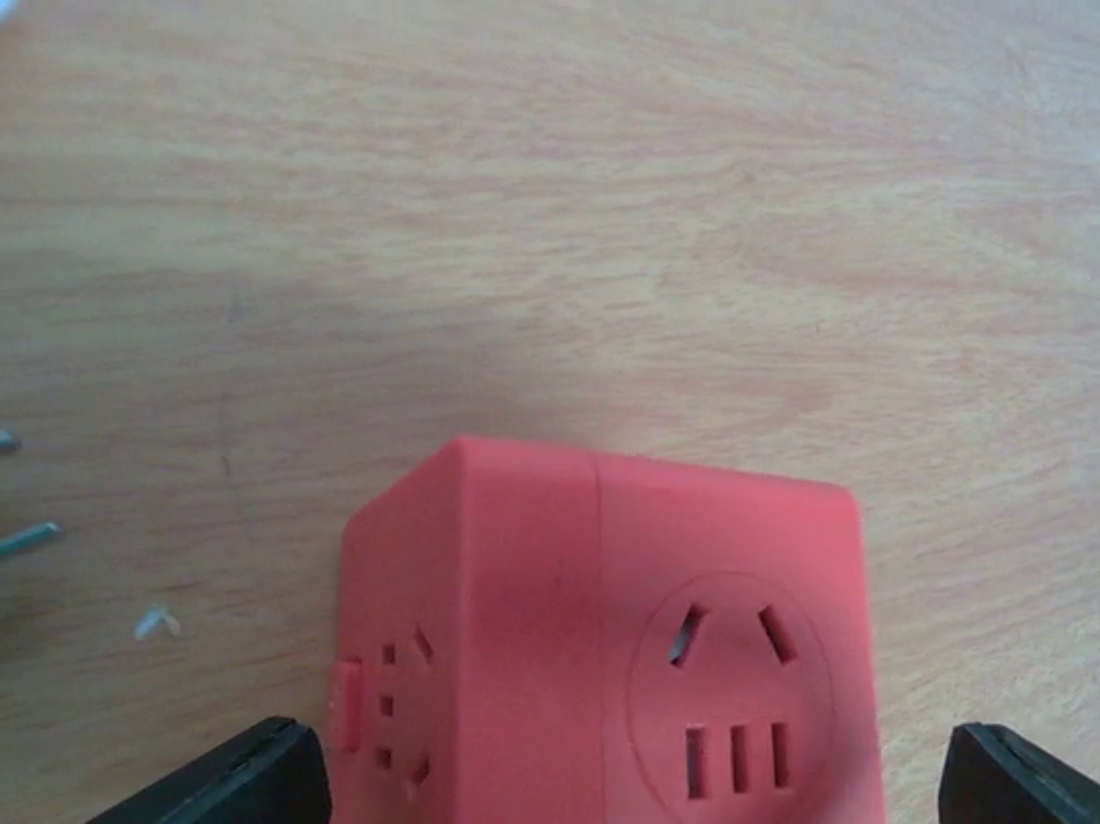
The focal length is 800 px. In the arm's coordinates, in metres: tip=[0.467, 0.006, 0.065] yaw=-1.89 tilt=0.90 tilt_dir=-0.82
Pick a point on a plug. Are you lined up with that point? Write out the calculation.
Plug: at (606, 755)
Going straight down, the gripper lands at: (634, 766)
Offset right in the picture ≈ -0.009 m
Offset up in the picture ≈ 0.001 m
Picture right, in the arm's axes = (cos(yaw), sin(yaw)) = (cos(-1.89), sin(-1.89)) = (-0.314, -0.949)
Picture up, in the arm's axes = (-sin(yaw), cos(yaw)) = (0.949, -0.314)
Move = offset right × picture right + offset up × picture up = -0.009 × (-0.314, -0.949) + 0.001 × (0.949, -0.314) = (0.004, 0.008) m
Goal = tip + move = (0.467, 0.006) + (0.004, 0.008) = (0.471, 0.014) m
Distance to move = √(0.004² + 0.008²) = 0.009 m
Lined up (within 0.02 m)? 0.009 < 0.02, so yes
